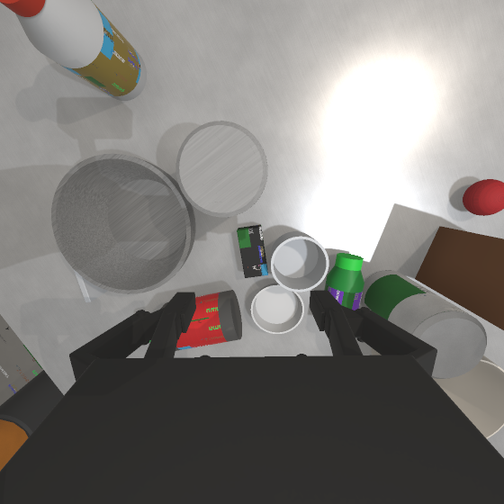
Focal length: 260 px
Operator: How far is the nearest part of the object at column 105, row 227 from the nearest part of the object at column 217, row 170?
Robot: 14 millimeters
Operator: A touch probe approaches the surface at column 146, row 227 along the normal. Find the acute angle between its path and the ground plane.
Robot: 90°
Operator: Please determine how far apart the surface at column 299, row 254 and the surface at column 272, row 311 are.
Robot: 87 millimeters
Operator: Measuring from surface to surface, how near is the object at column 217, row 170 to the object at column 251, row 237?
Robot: 24 millimeters
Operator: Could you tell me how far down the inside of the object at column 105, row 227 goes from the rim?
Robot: 63 millimeters
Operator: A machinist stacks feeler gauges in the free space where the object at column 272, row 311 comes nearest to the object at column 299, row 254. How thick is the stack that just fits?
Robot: 5 millimeters
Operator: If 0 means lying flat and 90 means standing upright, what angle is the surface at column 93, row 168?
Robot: 86°
